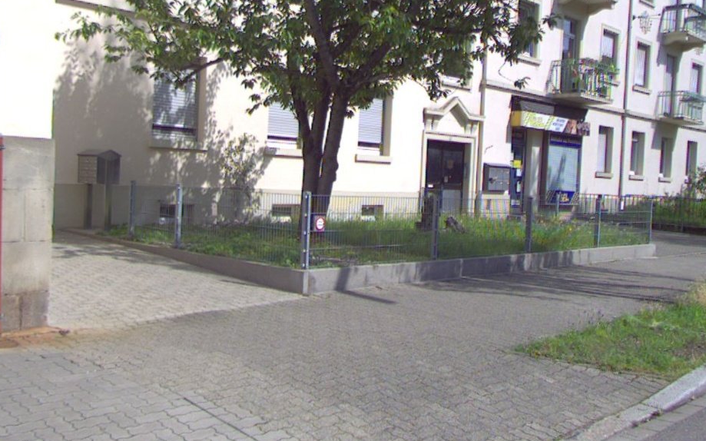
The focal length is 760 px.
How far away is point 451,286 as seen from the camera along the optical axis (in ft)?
32.3

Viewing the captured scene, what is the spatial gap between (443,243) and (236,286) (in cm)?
395

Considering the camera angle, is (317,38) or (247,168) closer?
(317,38)

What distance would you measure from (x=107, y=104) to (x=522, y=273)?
24.6 ft

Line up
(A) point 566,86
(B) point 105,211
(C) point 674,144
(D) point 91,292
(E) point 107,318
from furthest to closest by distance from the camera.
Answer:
(C) point 674,144, (A) point 566,86, (B) point 105,211, (D) point 91,292, (E) point 107,318

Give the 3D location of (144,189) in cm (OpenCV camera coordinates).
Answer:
(-386, -55, 1378)

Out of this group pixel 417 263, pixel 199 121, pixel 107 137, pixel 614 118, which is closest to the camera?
pixel 417 263

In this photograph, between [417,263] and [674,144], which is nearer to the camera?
[417,263]

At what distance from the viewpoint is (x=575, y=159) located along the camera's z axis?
84.1 ft

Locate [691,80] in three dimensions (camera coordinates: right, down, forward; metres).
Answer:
(14.09, -5.66, 33.07)

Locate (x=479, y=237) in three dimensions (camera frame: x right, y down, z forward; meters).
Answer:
(1.88, 0.25, 11.67)

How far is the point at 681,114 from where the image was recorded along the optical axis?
3049 centimetres

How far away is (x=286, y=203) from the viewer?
1670 centimetres

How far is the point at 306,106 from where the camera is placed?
11.7 m

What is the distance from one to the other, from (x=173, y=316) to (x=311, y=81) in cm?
568

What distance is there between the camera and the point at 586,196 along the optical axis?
87.1ft

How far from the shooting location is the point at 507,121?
2272cm

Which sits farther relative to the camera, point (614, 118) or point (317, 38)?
point (614, 118)

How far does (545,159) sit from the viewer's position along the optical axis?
2443cm

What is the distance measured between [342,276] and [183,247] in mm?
2556

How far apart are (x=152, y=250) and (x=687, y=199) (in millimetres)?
22232

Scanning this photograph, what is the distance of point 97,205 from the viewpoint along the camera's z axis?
42.8 feet

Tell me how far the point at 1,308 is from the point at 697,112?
3325cm
